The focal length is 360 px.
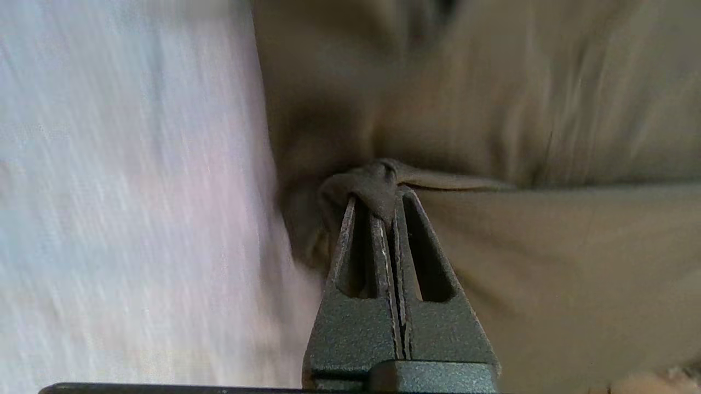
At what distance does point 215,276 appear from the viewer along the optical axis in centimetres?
13.7

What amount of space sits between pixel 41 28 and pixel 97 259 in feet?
0.232

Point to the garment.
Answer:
(378, 183)

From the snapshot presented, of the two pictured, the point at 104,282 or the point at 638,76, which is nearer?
the point at 104,282

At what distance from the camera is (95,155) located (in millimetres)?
110

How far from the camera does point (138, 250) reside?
0.123m

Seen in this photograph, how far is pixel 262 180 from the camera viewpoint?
0.133 m

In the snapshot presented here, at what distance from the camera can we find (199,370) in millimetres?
149

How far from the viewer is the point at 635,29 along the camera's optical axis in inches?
7.33

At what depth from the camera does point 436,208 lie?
0.172m

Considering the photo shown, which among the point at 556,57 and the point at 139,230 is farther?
the point at 556,57

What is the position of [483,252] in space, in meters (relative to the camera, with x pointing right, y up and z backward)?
(0.071, -0.027, -0.190)

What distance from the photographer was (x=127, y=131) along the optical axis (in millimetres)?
111

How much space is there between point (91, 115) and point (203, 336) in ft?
0.296

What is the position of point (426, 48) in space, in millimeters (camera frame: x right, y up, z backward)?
(31, 63, -148)

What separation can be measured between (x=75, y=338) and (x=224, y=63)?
0.110 metres

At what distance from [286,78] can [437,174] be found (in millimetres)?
79
